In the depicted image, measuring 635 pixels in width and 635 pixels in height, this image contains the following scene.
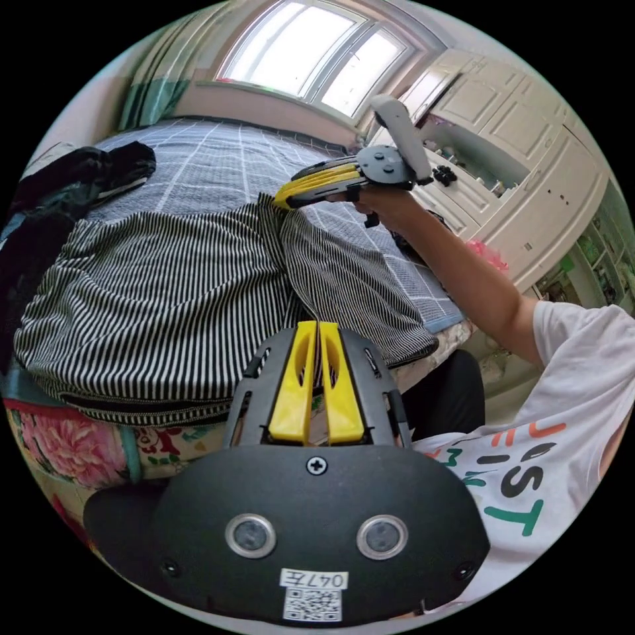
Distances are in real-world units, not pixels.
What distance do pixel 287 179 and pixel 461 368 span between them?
845 mm

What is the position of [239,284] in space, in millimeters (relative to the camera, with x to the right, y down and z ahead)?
(-95, -47, 207)

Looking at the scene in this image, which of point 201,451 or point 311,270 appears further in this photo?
point 311,270

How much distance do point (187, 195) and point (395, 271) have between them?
22.14 inches

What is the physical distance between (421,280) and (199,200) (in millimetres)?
679

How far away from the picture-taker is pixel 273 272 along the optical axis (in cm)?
25.0

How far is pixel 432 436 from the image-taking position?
34.7 cm

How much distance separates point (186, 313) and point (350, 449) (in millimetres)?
175

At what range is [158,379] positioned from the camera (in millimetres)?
101

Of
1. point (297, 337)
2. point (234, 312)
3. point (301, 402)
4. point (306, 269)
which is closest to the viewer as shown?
point (301, 402)

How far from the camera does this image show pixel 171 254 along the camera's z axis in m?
0.18

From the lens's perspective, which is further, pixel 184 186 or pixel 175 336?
pixel 184 186

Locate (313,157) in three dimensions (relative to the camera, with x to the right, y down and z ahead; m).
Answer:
(-0.041, -1.204, 1.025)

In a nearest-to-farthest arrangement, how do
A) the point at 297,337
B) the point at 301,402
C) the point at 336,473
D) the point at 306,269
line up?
the point at 336,473, the point at 301,402, the point at 297,337, the point at 306,269

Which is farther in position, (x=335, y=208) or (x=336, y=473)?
(x=335, y=208)

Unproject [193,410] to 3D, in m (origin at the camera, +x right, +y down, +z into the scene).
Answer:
(-0.105, 0.072, 0.124)

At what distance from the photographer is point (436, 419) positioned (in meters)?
0.37

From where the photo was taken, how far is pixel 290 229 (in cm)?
29.5

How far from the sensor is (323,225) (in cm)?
44.2

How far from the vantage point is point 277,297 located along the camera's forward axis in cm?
23.2

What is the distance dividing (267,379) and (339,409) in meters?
0.03

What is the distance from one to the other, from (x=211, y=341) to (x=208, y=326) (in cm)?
1.9

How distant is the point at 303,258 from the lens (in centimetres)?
28.2
